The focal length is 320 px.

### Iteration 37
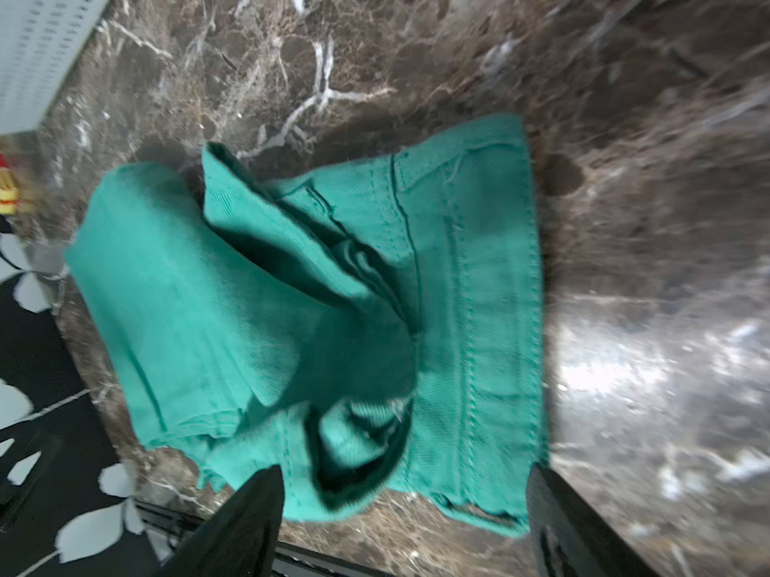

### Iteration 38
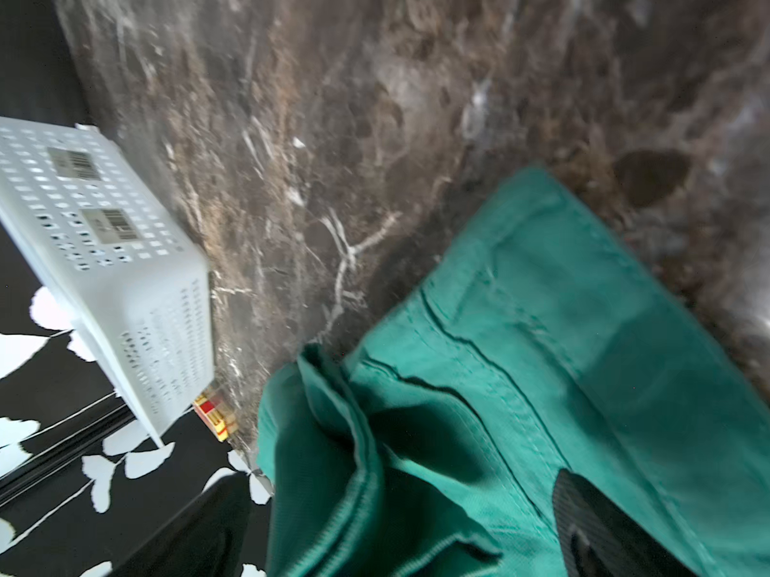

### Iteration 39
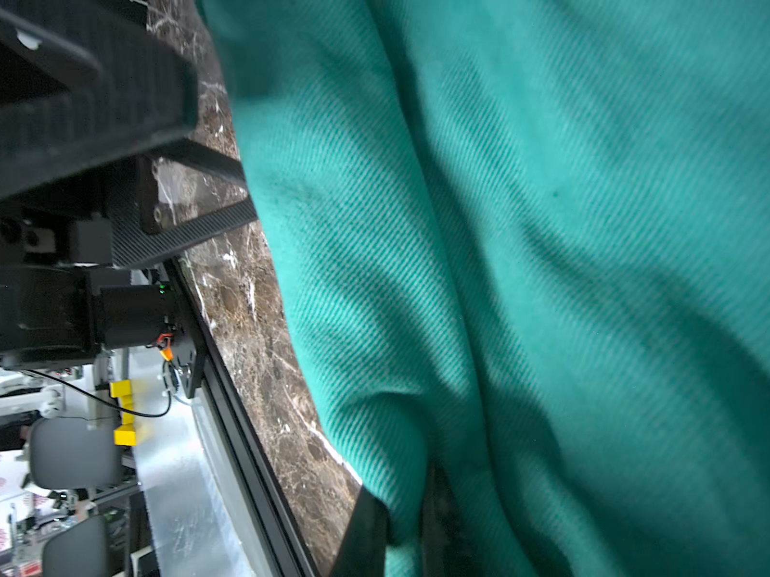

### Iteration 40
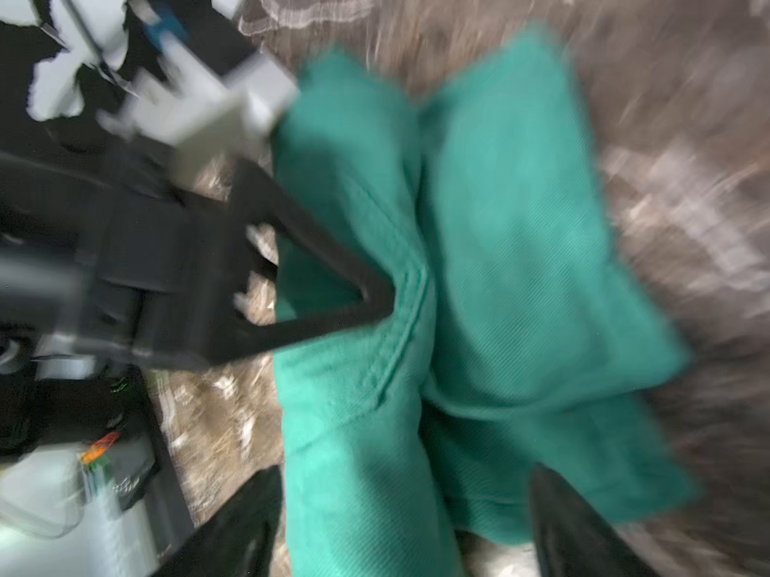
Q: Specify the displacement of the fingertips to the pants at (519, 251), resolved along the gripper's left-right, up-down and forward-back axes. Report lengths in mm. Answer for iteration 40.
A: Looks like 57mm to the right, 35mm up and 90mm forward.
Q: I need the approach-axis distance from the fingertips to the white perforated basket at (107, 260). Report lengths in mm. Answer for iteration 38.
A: Around 171mm to go.
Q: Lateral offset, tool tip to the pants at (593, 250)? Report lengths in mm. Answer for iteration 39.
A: I'd say 41mm to the right.
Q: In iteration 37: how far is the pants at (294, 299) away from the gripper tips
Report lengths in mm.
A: My estimate: 111mm.
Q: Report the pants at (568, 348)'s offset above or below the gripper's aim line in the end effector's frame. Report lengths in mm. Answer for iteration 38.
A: Target offset 26mm up.
